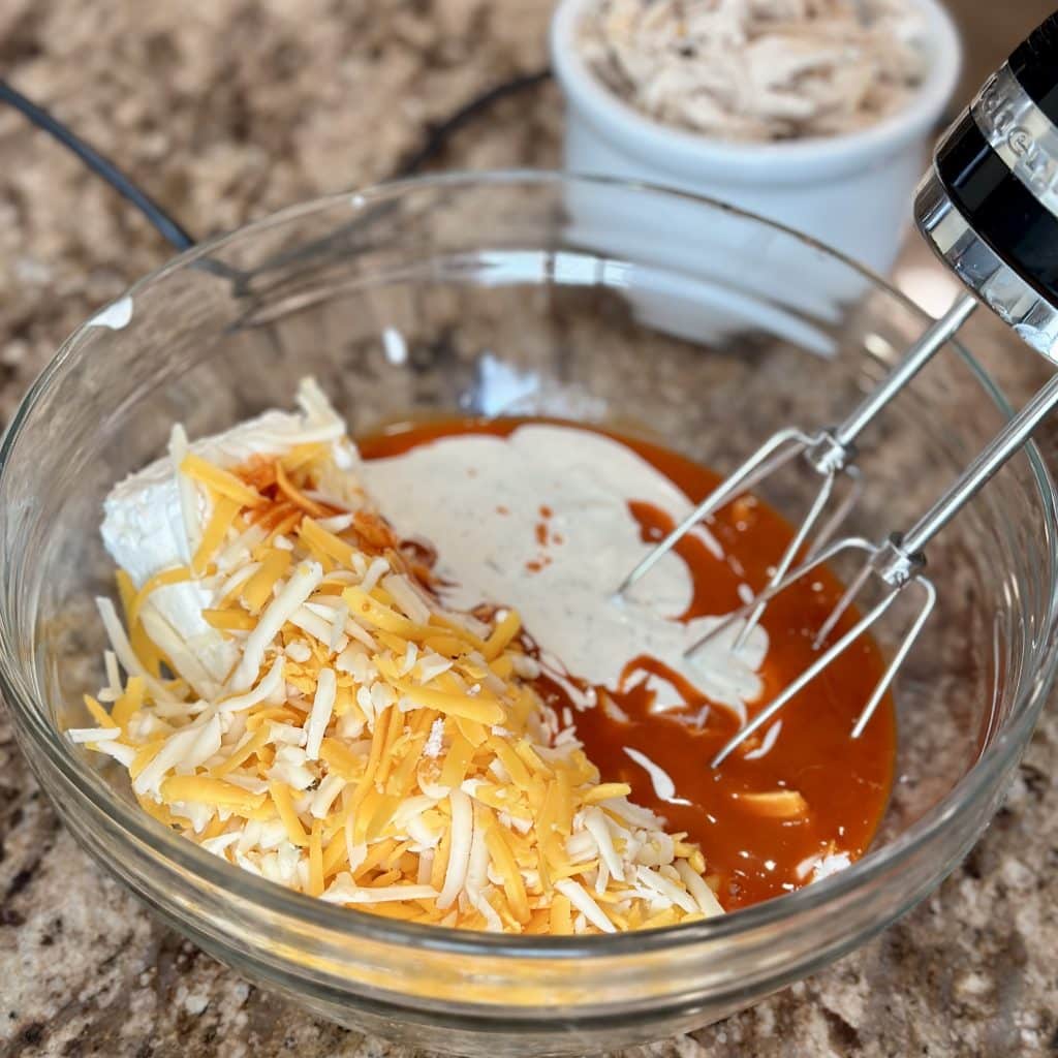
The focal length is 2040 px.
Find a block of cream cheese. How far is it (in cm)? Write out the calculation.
Position in the image: (181, 520)
Edges: (146, 627), (308, 380)
Size in the image = √((308 - 146)² + (627 - 380)²) = 295 px
True size ≈ 7.3 cm
Distance from the camera = focal length · true size / size in the image = 2040 · 7.3 / 295 = 50.5 cm
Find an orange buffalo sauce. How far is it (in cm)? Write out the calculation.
Position in the image: (765, 774)
Edges: (524, 423), (849, 858)
Size in the image = √((849 - 524)² + (858 - 423)²) = 543 px
True size ≈ 13.5 cm
Distance from the camera = focal length · true size / size in the image = 2040 · 13.5 / 543 = 50.7 cm
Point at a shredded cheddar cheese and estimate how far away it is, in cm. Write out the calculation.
Position in the image: (366, 722)
Edges: (123, 574), (662, 924)
Size in the image = √((662 - 123)² + (924 - 574)²) = 643 px
True size ≈ 14.2 cm
Distance from the camera = focal length · true size / size in the image = 2040 · 14.2 / 643 = 45.1 cm
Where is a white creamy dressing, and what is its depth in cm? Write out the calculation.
Position in the image: (567, 570)
Edges: (411, 449), (760, 685)
Size in the image = √((760 - 411)² + (685 - 449)²) = 421 px
True size ≈ 11.4 cm
Distance from the camera = focal length · true size / size in the image = 2040 · 11.4 / 421 = 55.2 cm
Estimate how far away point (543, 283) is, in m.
0.61
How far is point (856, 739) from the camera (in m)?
0.51
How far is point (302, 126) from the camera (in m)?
0.69
